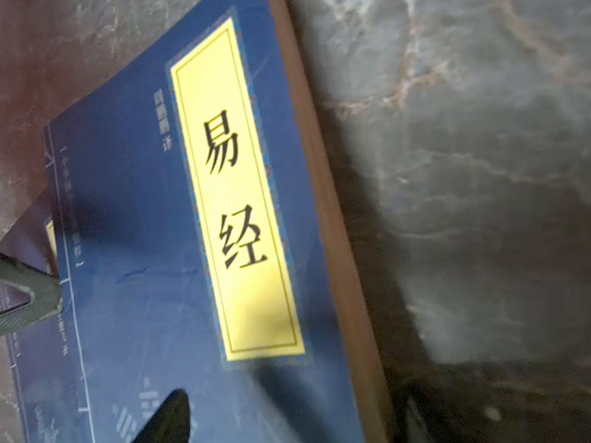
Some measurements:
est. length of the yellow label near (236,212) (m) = 0.090
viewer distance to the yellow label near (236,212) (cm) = 10.9
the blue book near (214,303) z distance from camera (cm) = 11.5
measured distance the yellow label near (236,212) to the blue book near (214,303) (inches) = 1.1
